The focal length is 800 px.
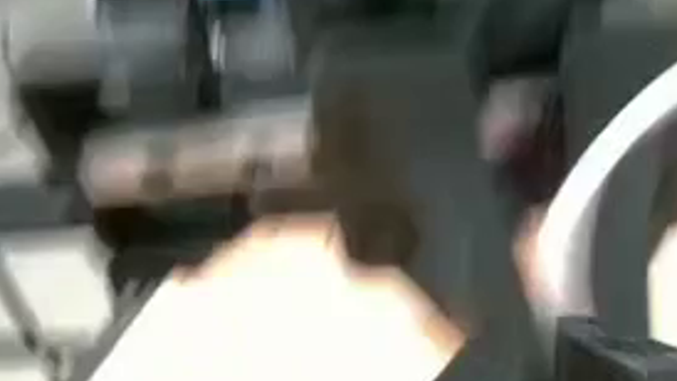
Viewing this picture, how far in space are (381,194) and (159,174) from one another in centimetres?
5.1

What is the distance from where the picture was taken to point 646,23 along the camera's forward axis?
169mm

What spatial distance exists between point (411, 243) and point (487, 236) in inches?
0.71

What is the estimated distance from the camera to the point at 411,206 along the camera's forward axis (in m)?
0.161

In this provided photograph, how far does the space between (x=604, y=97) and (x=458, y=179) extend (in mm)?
40

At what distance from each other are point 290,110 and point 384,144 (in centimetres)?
3.6

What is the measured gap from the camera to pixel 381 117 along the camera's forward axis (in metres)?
0.159

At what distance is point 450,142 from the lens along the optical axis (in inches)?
6.22

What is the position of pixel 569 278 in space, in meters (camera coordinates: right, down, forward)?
(0.044, 0.017, 0.149)

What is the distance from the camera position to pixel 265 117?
0.617 ft

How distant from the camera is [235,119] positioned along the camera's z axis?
0.189 meters

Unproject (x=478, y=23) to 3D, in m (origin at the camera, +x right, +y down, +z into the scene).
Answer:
(0.029, -0.034, 0.163)

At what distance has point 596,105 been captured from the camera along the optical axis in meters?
0.169

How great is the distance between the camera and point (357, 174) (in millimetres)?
165

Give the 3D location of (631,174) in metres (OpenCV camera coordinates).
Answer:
(0.059, -0.003, 0.156)

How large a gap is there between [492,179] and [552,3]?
0.044m

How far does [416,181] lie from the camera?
15.9 centimetres
